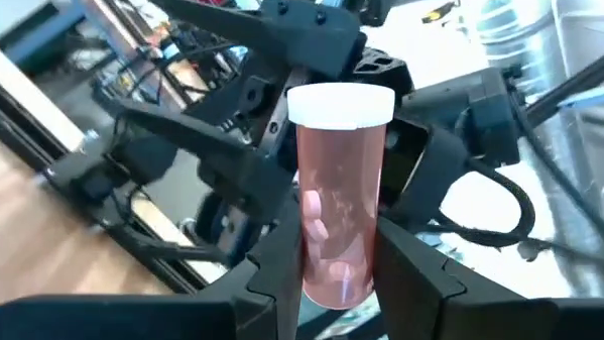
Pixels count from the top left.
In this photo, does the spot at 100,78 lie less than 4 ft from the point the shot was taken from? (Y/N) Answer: N
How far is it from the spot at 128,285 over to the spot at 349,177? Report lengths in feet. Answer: 1.8 ft
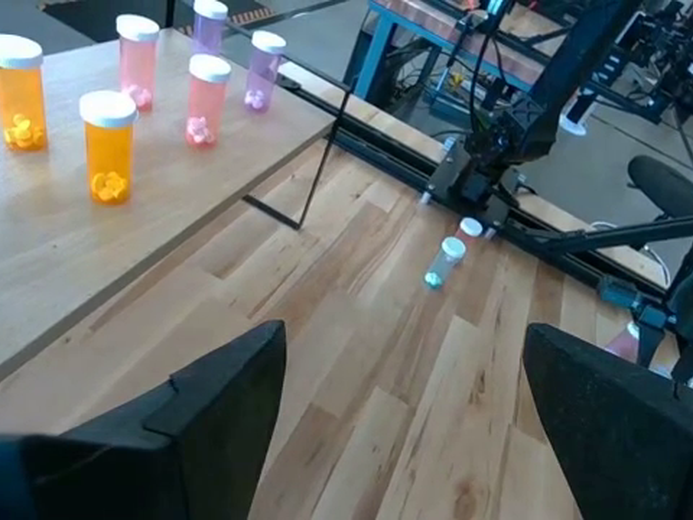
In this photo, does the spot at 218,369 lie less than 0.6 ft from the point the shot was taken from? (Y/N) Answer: Y
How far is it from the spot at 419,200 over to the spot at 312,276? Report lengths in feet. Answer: 0.8 ft
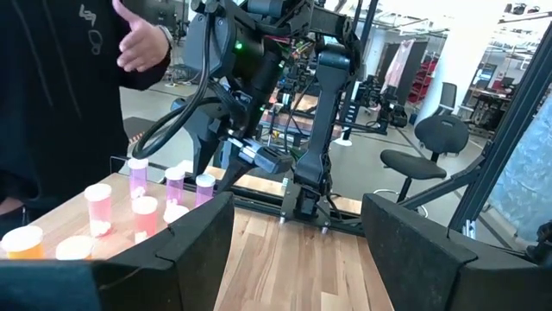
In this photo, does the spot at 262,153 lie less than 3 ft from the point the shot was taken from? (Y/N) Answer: Y
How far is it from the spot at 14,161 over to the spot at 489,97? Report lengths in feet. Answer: 21.1 ft
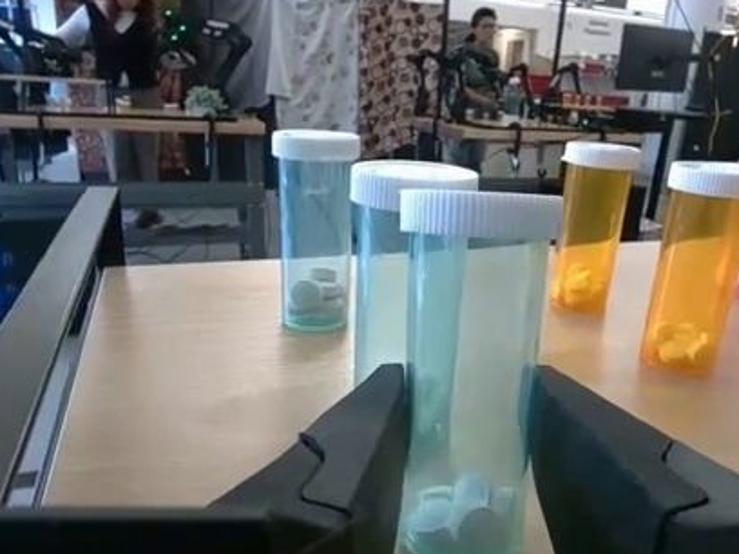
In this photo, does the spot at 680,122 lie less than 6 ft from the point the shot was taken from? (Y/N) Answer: N
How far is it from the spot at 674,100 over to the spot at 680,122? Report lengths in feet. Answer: 0.6 ft
